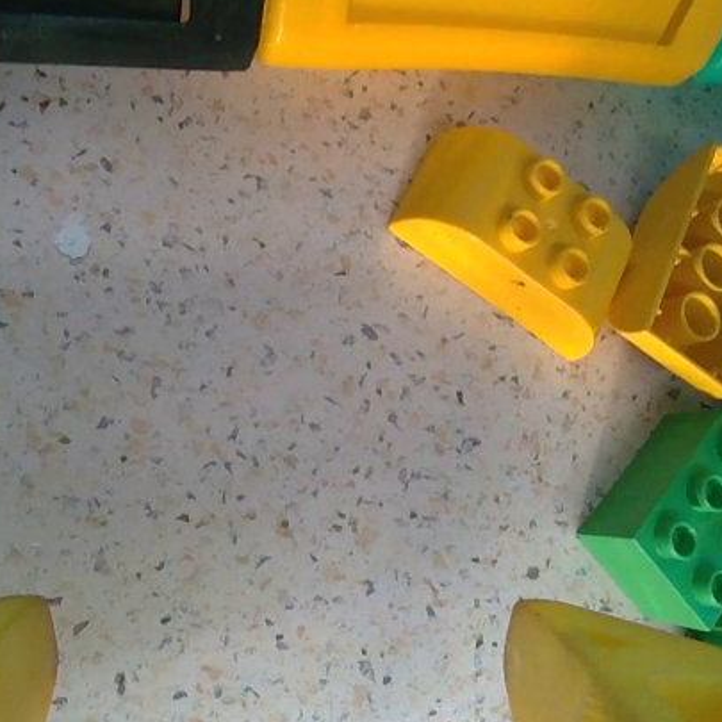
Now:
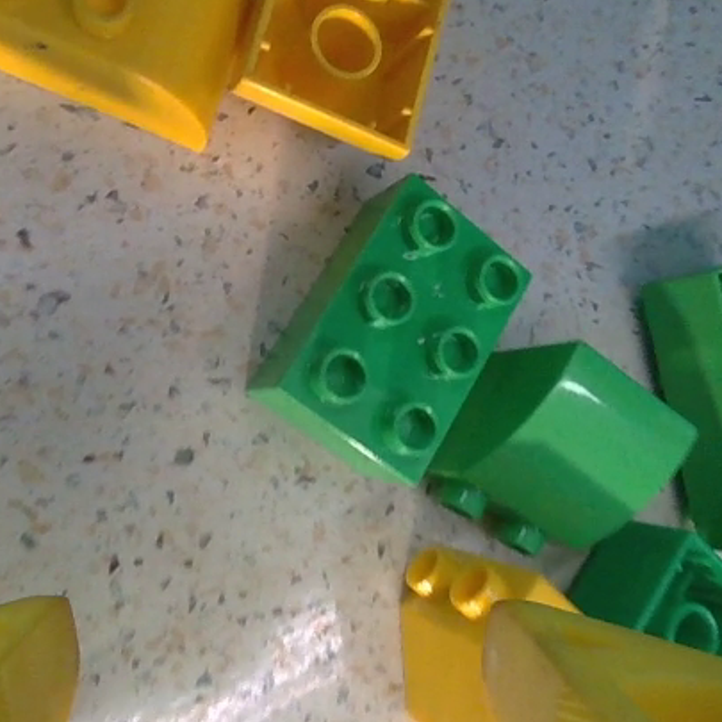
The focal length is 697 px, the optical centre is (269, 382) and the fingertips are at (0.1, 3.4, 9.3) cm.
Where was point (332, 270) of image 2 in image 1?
[649, 460]
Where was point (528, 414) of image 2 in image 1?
out of view
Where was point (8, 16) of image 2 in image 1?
[512, 264]
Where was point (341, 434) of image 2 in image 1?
[668, 581]
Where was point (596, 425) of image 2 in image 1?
out of view
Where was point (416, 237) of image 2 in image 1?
out of view
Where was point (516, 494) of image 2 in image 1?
out of view
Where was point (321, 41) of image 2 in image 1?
[686, 313]
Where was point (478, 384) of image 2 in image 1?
out of view
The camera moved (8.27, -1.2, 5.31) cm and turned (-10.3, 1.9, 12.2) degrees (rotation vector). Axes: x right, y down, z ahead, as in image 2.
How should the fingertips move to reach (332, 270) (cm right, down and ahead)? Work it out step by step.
Match in image 1: (649, 460)
Lens distortion: small
Without the rotation = (649, 460) rotated by (10.3, -1.9, -12.2) degrees = (616, 256)
Shift in x = 616 − 332 = 284 px
Pixels from centre = 616 − 269 = 347 px
Depth = (focal length × move right − pixels from centre × move ahead) ÷ shift = (697 × 8.27 − 347 × 5.31) ÷ 284 = (5764.19 − 1842.57) ÷ 284 = 3921.62 ÷ 284 = 13.8 cm
Right of the camera = (x − centre x) × depth ÷ focal length = (332 − 269) × 13.8 ÷ 697 = 1.2 cm
Down from the camera = (y − centre y) × depth ÷ focal length = (270 − 382) × 13.8 ÷ 697 = -2.2 cm
Offset = (right, down, depth) − fingertips = (1.2, -2.2, 13.8) − (0.1, 3.4, 9.3) = (1.1, -5.6, 4.5) cm
Between the fingers? no
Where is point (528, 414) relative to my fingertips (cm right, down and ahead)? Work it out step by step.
Match in image 1: out of view, so can't triangulate
Estimated depth ≈ 12.2 cm
Right of the camera = (x − centre x) × depth ÷ focal length = (528 − 269) × 12.2 ÷ 697 = 4.5 cm
Down from the camera = (y − centre y) × depth ÷ focal length = (414 − 382) × 12.2 ÷ 697 = 0.6 cm
Offset = (right, down, depth) − fingertips = (4.5, 0.6, 12.2) − (0.1, 3.4, 9.3) = (4.4, -2.8, 2.9) cm
Between the fingers? no
